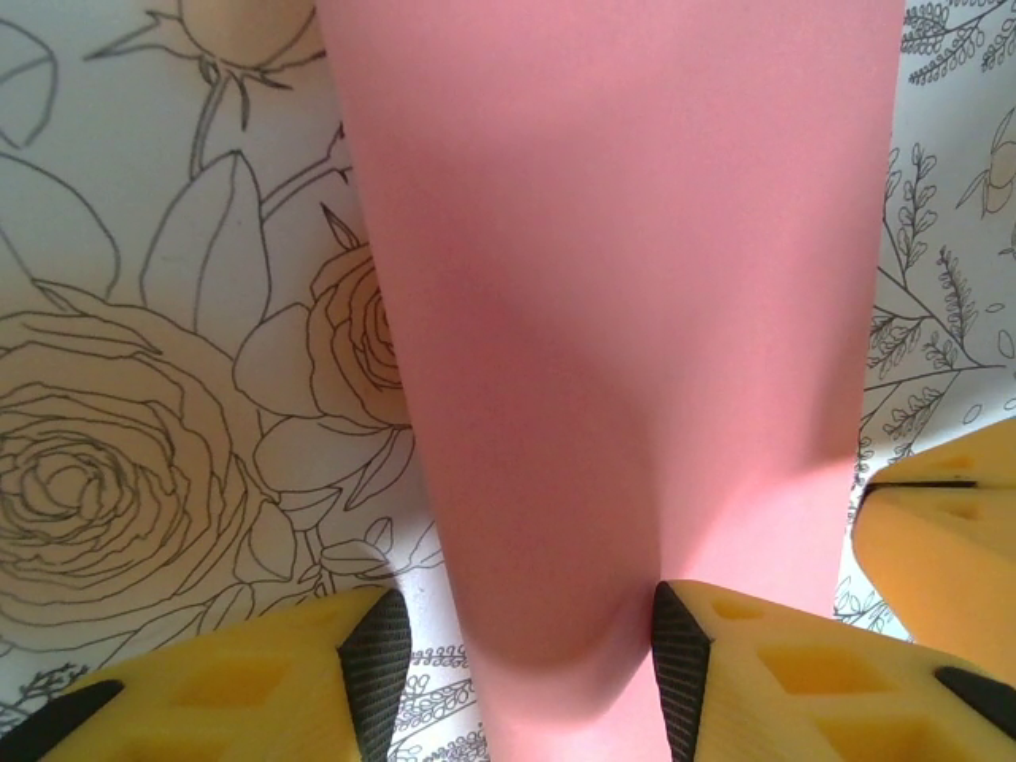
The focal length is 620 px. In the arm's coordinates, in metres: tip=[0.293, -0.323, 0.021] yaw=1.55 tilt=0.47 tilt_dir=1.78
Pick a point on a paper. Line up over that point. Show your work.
Paper: pixel (619, 286)
Where the gripper would land: (518, 598)
Gap right in the image ≈ 0.015 m
Gap up in the image ≈ 0.047 m
Image right, in the arm's axes = (cos(yaw), sin(yaw)) = (cos(1.55), sin(1.55)) = (0.021, 1.000)
Image up, in the arm's axes = (-sin(yaw), cos(yaw)) = (-1.000, 0.021)
Move = gap right × image right + gap up × image up = 0.015 × (0.021, 1.000) + 0.047 × (-1.000, 0.021) = (-0.047, 0.016) m
New position = tip + move = (0.293, -0.323) + (-0.047, 0.016) = (0.246, -0.307) m
Length of the move = √((-0.047)² + 0.016²) = 0.050 m
Lined up already (within 0.02 m)? 0.050 ≥ 0.02, so no
